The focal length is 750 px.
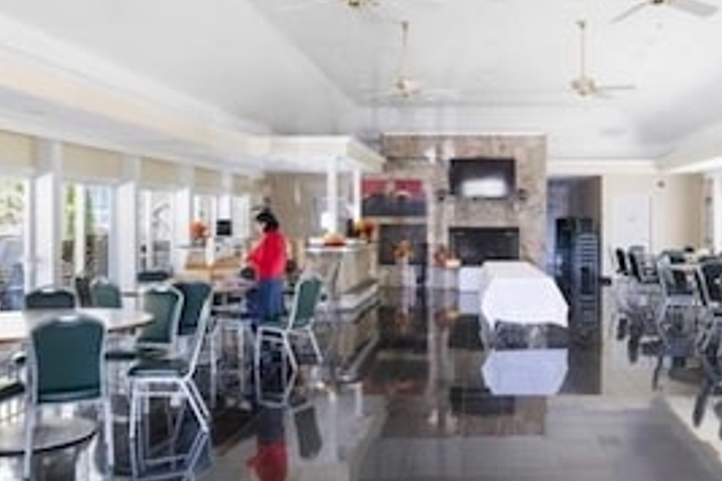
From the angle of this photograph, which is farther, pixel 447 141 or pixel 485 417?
pixel 447 141

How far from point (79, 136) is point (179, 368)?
17.5ft

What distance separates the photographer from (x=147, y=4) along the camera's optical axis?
679 centimetres

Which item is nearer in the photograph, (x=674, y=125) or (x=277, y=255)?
(x=277, y=255)

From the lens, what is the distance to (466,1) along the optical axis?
7.02 metres

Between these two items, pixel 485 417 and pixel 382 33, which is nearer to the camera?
pixel 485 417

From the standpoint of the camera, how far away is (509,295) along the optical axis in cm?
804

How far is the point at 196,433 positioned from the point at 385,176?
32.2ft

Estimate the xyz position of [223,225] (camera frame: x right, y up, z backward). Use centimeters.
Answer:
(-236, 29, -1407)

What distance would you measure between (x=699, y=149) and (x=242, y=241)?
26.9 ft

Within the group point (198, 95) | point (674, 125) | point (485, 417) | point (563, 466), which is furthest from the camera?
point (674, 125)

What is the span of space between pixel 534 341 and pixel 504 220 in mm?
6080

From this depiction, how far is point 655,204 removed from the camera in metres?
16.1

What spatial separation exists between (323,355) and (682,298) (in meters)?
4.51

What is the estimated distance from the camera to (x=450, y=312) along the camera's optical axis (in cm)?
1104

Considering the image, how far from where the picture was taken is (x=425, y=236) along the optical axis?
14417 mm

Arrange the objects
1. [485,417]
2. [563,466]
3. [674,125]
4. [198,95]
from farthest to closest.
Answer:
1. [674,125]
2. [198,95]
3. [485,417]
4. [563,466]

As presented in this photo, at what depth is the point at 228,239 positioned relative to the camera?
1314 centimetres

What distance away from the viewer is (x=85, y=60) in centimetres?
774

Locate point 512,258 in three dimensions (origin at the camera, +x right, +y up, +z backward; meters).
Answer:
(3.08, -0.34, -14.71)

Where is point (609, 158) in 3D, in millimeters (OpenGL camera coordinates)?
(5463, 1801, -15699)

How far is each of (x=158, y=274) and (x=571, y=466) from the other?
652 cm

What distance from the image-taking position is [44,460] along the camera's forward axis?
15.4 feet
